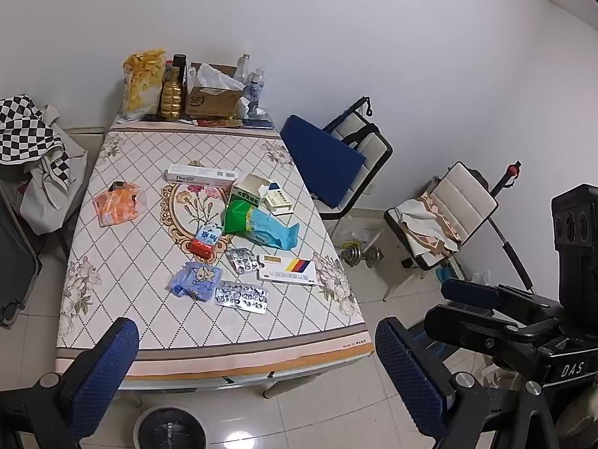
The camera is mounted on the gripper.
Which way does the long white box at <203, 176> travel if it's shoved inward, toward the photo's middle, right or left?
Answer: right
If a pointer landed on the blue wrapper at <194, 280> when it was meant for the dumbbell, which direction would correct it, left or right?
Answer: right
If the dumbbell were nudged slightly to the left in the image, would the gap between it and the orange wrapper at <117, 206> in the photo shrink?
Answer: yes
